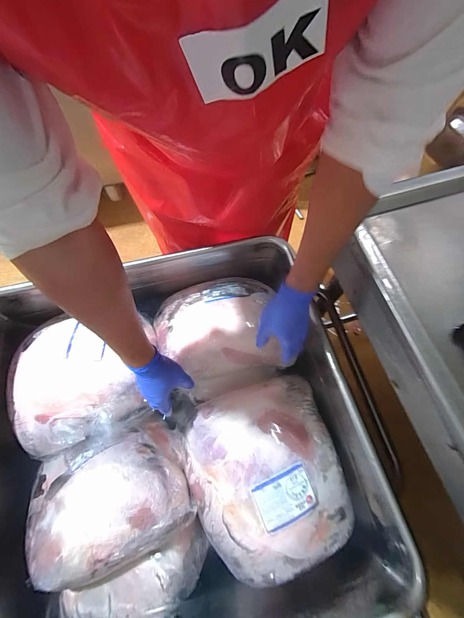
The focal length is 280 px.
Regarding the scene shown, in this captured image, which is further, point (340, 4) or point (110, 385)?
point (110, 385)

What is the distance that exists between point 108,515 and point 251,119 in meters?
0.608

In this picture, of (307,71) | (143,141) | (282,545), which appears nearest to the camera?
(307,71)

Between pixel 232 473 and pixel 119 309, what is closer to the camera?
pixel 119 309

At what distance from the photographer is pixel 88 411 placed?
1.840ft

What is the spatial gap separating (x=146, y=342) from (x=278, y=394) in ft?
1.002

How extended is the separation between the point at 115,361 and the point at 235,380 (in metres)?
0.264

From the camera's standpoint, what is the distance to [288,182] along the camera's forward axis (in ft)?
1.742

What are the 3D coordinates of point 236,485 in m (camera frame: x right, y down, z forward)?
(0.008, 0.315, 0.507)

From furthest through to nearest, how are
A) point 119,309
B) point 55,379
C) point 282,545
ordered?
point 55,379 > point 282,545 > point 119,309

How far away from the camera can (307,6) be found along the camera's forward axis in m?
0.173

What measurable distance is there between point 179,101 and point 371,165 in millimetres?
195

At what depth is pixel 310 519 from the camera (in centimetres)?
50.0

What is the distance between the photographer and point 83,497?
0.506 m

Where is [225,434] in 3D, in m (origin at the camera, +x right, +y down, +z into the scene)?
(-0.013, 0.241, 0.547)

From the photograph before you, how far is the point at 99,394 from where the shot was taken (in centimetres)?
56.6

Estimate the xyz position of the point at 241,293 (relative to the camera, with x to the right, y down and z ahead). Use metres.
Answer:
(0.022, -0.036, 0.666)

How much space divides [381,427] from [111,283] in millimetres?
547

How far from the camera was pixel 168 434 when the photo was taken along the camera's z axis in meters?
0.616

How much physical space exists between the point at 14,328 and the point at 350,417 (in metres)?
0.724

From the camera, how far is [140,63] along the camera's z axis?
7.46 inches

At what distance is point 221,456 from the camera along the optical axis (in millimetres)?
531

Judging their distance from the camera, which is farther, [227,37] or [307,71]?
[307,71]
